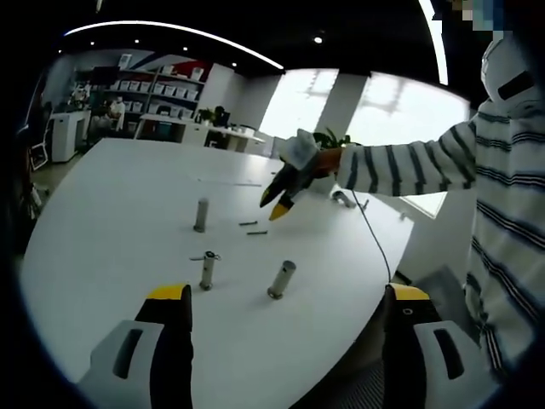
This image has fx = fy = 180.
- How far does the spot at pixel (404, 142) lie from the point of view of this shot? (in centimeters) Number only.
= 201.2
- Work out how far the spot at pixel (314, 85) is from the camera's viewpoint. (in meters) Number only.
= 3.079
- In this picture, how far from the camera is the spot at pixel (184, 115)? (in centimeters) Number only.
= 392.1
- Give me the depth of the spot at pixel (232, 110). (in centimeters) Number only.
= 489.8
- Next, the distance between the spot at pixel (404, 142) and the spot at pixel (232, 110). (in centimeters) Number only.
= 488.5
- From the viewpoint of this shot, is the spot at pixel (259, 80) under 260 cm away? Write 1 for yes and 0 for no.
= 0
